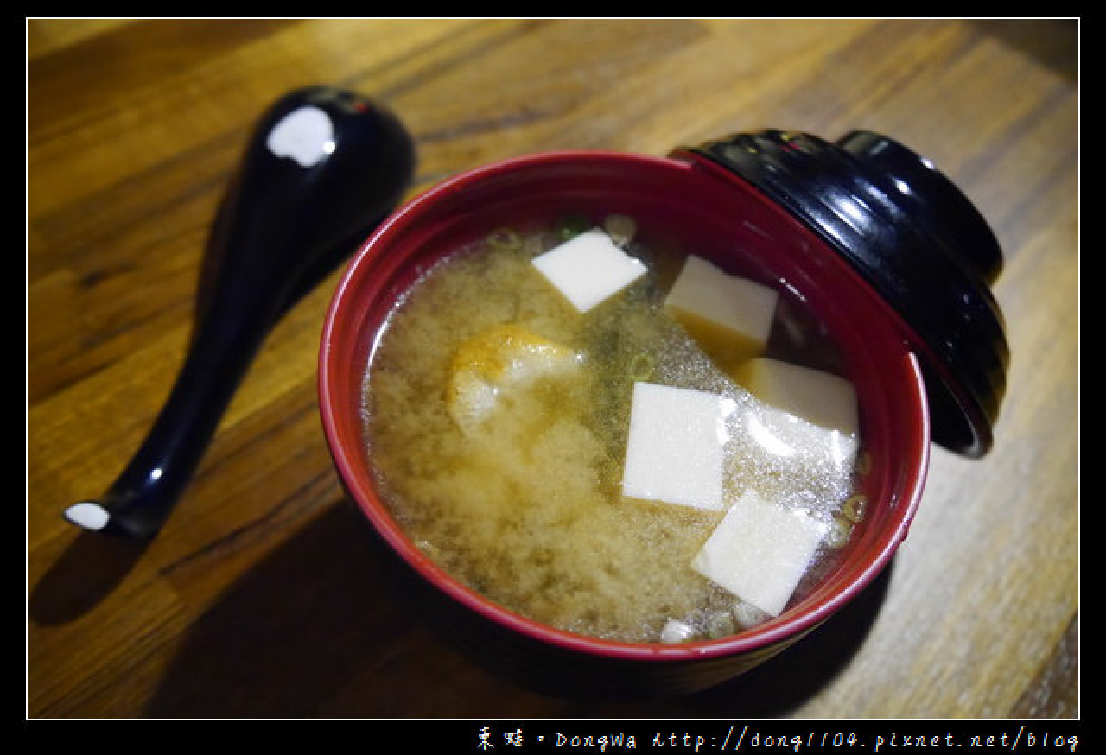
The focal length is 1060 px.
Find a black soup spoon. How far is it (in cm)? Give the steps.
Pixel: (261, 277)
Edge pixels: (113, 532), (362, 97)
Apparent size = √((362 - 113)² + (532 - 97)²) = 501 px
Actual size ≈ 11.9 cm
Depth = focal length × actual size / apparent size = 1060 × 11.9 / 501 = 25.2 cm
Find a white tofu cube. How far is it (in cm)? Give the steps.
Pixel: (761, 551)
Edge pixels: (704, 576), (823, 524)
Apparent size = √((823 - 704)² + (576 - 524)²) = 130 px
Actual size ≈ 2.4 cm
Depth = focal length × actual size / apparent size = 1060 × 2.4 / 130 = 19.6 cm
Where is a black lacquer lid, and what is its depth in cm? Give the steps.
Pixel: (899, 254)
Edge pixels: (778, 130), (1003, 396)
Apparent size = √((1003 - 778)² + (396 - 130)²) = 348 px
Actual size ≈ 6.5 cm
Depth = focal length × actual size / apparent size = 1060 × 6.5 / 348 = 19.8 cm
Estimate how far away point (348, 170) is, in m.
0.258
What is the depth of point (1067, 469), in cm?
25.2
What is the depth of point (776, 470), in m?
0.208
